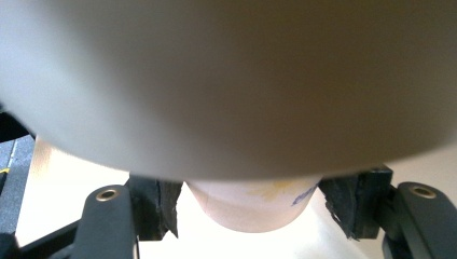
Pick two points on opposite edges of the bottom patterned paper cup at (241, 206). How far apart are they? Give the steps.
True span ≈ 3.6 cm
Opposite edges: (201, 208), (306, 204)
Span in the image = √((306 − 201)² + (208 − 204)²) = 105 px
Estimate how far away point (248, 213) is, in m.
0.074
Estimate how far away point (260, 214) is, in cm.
7.4
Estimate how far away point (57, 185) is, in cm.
24.8
